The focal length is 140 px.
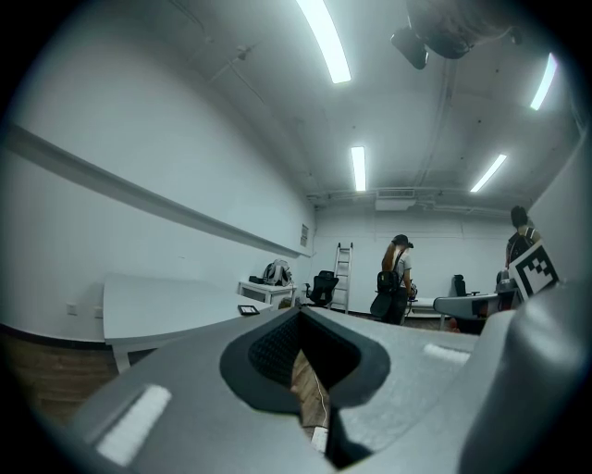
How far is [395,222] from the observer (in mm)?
3237

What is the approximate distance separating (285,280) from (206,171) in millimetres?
1777

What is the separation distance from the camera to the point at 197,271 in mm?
1336

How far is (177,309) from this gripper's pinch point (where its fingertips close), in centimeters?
82.4

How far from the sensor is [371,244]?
336.3 centimetres

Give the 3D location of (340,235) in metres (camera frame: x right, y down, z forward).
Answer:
(1.224, -0.061, 3.767)

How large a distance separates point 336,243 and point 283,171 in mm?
2310

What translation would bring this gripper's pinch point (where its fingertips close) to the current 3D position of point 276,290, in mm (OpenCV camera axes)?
(-277, 633, 1641)

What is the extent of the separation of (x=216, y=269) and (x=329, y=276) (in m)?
1.95

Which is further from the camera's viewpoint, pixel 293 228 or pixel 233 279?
pixel 293 228

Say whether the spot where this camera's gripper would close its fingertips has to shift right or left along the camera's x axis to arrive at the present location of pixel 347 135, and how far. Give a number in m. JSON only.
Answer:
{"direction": "right", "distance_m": 0.845}

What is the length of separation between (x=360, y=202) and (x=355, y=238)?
106.6cm

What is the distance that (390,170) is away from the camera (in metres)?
2.50

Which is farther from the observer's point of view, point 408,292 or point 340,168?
point 340,168

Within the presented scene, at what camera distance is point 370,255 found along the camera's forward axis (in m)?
3.31

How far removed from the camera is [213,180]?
1.37 metres

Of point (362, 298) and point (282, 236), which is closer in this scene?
point (282, 236)

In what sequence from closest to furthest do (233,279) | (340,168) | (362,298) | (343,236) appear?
(233,279) → (340,168) → (362,298) → (343,236)

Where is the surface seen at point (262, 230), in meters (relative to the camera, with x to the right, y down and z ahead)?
(-0.533, -0.120, 2.122)

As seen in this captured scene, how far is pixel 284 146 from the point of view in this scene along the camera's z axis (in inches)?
85.62

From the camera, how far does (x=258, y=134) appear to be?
76.40 inches

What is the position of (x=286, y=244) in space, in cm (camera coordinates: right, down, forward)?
(-20.7, 14.0, 275.8)

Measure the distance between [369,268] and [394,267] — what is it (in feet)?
6.87

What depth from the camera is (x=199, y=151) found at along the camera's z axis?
116.8 centimetres

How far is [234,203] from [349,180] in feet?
8.79

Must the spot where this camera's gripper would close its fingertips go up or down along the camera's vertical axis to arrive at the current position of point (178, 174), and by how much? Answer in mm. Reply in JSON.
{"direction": "up", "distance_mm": 651}

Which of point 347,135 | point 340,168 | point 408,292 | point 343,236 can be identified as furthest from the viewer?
point 343,236
